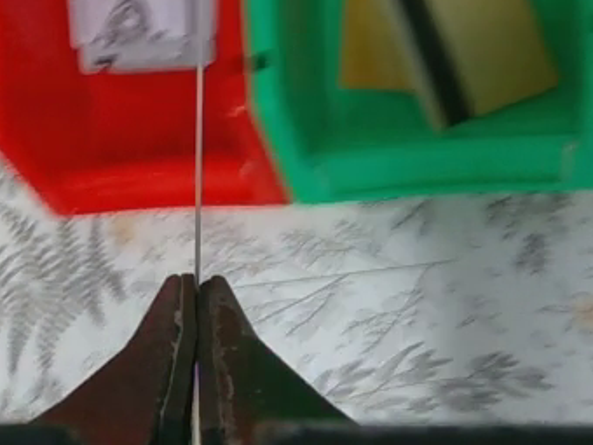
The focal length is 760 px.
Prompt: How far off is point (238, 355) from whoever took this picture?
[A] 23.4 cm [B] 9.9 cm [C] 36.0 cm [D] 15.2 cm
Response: B

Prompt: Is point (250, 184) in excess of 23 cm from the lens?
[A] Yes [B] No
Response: A

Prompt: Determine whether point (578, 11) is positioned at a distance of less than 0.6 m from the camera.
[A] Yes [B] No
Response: A

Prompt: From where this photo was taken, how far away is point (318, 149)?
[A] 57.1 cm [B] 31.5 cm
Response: B

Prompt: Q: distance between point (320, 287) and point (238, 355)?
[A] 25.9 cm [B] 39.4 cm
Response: A

